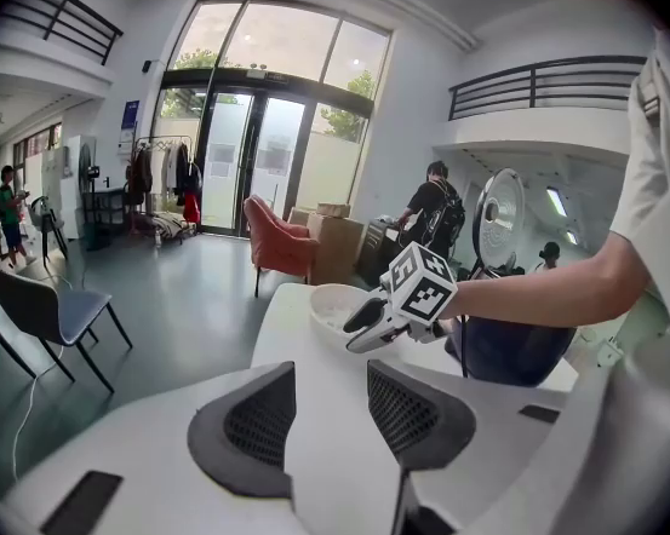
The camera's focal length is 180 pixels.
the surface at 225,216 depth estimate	2.69 meters
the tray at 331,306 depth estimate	0.47 meters
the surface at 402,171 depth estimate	2.77 meters
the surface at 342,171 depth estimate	2.83 meters
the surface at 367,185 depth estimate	2.77 meters
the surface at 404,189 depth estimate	2.90 meters
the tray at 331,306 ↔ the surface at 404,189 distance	3.06 meters
